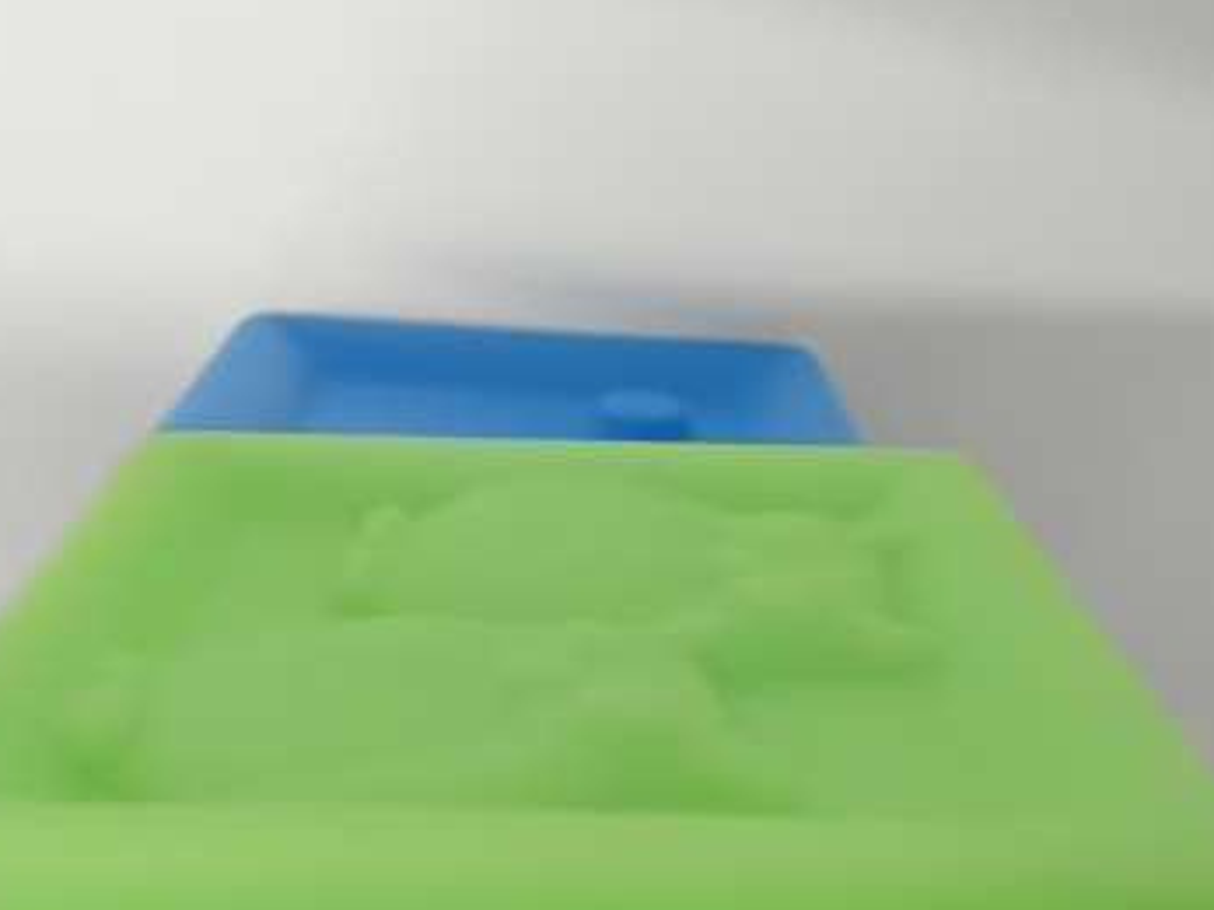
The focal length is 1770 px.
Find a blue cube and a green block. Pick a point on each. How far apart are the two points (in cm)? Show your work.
Blue cube: pixel (288, 369), depth ≈ 15.5 cm
Green block: pixel (446, 869), depth ≈ 6.9 cm
Difference across the image ≈ 3.1 cm
Depth difference = 15.5 - 6.9 = 8.6 cm
Distance = √(difference across the image² + depth difference²) = √(3.1² + 8.6²) = 9.1 cm
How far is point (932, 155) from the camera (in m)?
0.162
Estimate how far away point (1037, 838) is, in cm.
7.2
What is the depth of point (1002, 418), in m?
0.169
